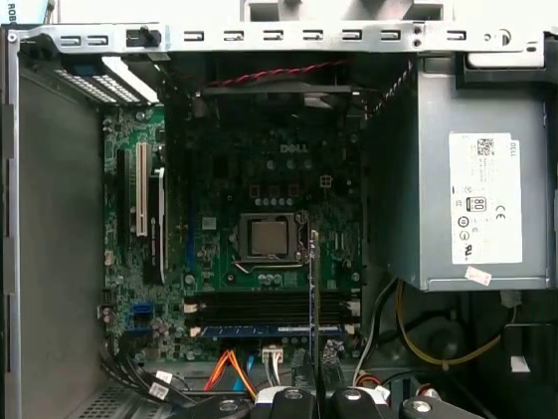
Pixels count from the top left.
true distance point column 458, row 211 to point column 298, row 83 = 12.1 centimetres
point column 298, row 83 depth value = 23.2 centimetres
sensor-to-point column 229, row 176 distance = 37.5 centimetres
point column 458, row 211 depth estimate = 23.1 centimetres
